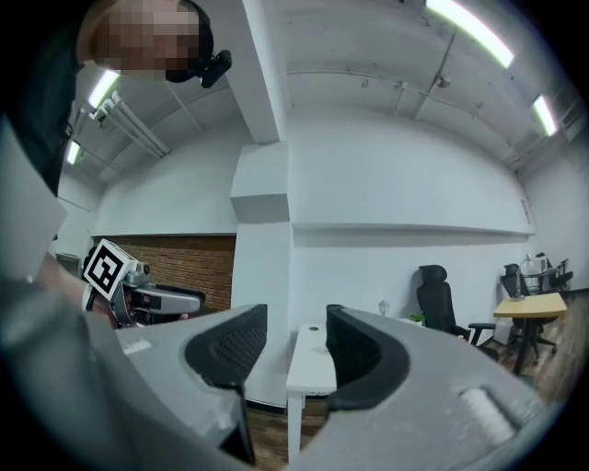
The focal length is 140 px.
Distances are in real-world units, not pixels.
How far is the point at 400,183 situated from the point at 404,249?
1.908ft

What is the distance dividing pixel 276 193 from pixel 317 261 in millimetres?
606

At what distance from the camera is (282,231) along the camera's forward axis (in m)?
0.979

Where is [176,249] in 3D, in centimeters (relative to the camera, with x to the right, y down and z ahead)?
(-134.6, 16.5, 128.1)

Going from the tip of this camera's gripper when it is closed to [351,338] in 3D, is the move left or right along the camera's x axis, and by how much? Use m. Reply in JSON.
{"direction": "right", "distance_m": 0.041}

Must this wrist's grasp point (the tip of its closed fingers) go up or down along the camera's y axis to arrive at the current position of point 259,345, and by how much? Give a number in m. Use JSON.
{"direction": "down", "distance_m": 0.030}

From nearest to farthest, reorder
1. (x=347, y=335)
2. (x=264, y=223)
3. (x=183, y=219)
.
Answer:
(x=347, y=335), (x=264, y=223), (x=183, y=219)

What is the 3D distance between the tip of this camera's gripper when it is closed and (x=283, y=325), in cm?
87.7

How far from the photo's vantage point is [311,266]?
107.9 centimetres

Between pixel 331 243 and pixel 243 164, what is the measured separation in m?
0.964

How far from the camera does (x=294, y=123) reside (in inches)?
52.43

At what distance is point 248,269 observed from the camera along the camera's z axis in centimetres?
93.4

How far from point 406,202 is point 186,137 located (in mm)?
3186

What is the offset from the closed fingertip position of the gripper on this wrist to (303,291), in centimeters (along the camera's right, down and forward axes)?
(6.9, 38.3, 92.7)

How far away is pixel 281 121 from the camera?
1.049 meters

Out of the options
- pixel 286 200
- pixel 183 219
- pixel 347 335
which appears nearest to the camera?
pixel 347 335

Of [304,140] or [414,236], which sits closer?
[414,236]

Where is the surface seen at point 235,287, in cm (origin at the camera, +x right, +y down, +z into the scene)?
(-42.9, 37.3, 90.9)

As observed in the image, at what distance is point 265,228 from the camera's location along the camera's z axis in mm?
1002

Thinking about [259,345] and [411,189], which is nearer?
[259,345]

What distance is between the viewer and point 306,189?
107.3 centimetres

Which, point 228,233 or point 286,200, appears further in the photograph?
point 228,233

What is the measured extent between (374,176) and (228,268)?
1519 millimetres

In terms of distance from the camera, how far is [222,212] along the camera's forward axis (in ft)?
3.834

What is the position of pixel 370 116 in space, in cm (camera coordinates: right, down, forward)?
(93.5, -148.2, 128.3)

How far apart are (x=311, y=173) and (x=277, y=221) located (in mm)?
510

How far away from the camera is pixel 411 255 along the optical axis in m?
0.997
